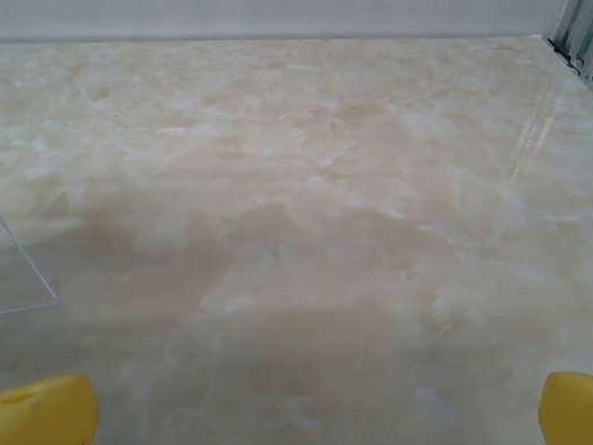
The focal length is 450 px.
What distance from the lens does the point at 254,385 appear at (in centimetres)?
18.2

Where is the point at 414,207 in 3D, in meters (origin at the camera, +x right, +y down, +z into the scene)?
(0.067, -0.009, 0.253)

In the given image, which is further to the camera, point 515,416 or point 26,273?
point 26,273

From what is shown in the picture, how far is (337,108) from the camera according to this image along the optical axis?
32.2 cm

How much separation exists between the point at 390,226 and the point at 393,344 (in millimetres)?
71

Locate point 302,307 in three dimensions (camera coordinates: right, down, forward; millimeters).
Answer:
(3, 39, 207)

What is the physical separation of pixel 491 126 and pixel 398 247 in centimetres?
13.8

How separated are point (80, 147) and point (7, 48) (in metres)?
0.16

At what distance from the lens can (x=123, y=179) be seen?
268 millimetres

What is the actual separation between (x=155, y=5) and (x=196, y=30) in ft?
0.13

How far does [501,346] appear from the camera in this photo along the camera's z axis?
193mm

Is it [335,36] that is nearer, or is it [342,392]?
[342,392]

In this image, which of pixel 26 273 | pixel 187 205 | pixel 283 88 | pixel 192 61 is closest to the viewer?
pixel 26 273

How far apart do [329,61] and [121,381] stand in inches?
11.33

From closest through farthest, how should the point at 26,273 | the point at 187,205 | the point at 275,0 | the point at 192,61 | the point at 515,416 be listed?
1. the point at 515,416
2. the point at 26,273
3. the point at 187,205
4. the point at 192,61
5. the point at 275,0

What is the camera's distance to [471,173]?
0.27 metres

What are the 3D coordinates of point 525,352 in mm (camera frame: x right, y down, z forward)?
(100, 57, 191)

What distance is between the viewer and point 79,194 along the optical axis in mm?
260

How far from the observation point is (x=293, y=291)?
213 mm

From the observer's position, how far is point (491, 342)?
0.19m

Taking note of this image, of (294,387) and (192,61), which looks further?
(192,61)

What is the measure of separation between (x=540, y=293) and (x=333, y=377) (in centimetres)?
11.1

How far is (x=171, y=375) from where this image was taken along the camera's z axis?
0.18 m
